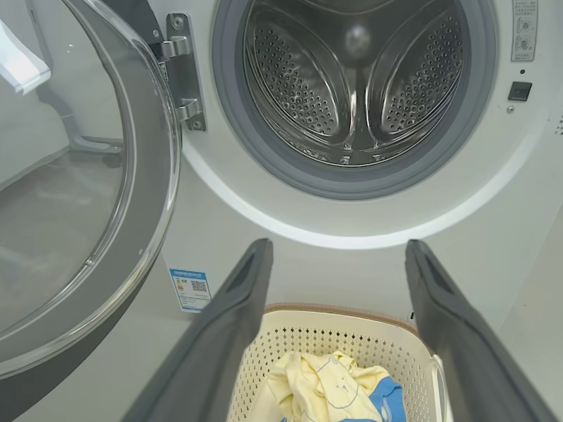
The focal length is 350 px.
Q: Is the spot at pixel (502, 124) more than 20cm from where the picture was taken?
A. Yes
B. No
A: A
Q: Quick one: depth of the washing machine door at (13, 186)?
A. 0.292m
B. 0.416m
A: A
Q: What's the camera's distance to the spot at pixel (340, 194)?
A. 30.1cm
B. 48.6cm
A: B
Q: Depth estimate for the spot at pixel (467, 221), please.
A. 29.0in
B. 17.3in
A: B
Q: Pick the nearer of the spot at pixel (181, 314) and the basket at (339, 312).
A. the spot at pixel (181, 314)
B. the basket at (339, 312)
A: B
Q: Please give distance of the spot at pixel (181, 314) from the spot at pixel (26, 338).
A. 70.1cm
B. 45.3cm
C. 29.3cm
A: B
